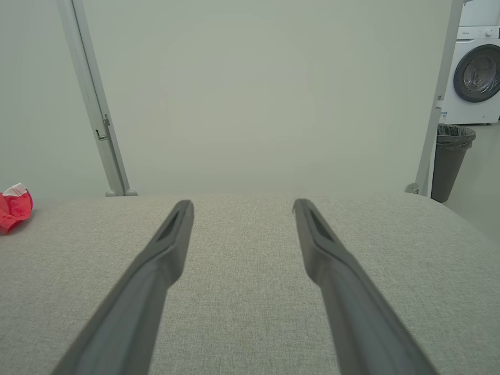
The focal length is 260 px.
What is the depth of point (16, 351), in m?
0.223
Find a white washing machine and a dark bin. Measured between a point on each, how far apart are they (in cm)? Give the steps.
White washing machine: pixel (479, 76), depth ≈ 190.6 cm
Dark bin: pixel (453, 156), depth ≈ 96.3 cm
Difference in the image plane ≈ 129.0 cm
Depth difference = 190.6 - 96.3 = 94.3 cm
Straight-line distance = sqrt(difference in the image plane^2 + depth difference^2) = sqrt(129.0^2 + 94.3^2) = 159.8 cm
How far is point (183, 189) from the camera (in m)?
0.822
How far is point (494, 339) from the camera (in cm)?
19.7
